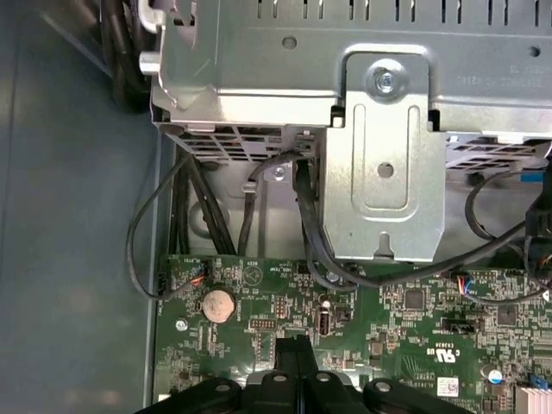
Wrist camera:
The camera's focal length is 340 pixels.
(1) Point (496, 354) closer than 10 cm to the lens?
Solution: nope
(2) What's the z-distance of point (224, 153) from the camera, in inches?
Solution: Close to 8.0 in.
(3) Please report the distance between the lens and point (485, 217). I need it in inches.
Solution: Somewhere near 9.0 in.
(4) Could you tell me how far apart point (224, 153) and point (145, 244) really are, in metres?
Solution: 0.071 m
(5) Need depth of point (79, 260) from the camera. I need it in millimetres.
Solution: I'd estimate 137 mm.
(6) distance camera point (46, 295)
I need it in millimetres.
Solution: About 118 mm from the camera.
